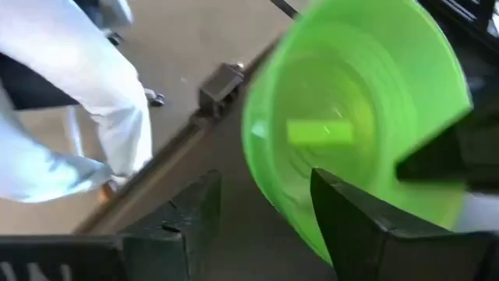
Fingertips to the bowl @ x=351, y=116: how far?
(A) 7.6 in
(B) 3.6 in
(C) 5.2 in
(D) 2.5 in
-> B
